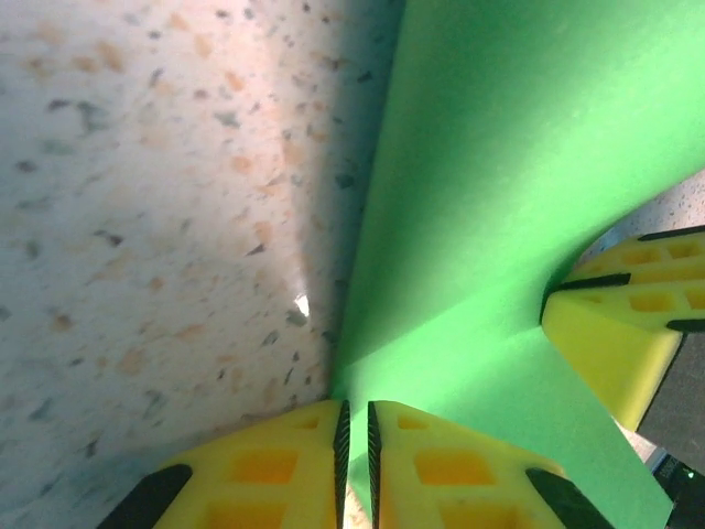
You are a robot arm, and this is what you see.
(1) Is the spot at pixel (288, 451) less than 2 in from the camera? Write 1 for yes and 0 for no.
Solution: 0
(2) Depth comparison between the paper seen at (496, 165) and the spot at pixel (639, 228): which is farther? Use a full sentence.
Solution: Of the paper seen at (496, 165) and the spot at pixel (639, 228), the camera is farther from the spot at pixel (639, 228).
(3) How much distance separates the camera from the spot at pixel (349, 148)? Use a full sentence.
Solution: Along the camera's viewing axis, the spot at pixel (349, 148) is 3.0 in out.
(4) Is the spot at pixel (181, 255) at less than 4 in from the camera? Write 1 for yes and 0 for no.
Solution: 1
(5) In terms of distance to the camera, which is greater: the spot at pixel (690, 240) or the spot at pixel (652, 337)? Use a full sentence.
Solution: Measured from the camera, the farther of the spot at pixel (690, 240) and the spot at pixel (652, 337) is the spot at pixel (690, 240).
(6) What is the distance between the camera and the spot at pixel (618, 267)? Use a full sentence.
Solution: Seen from the camera, the spot at pixel (618, 267) lies at a depth of 5.3 in.
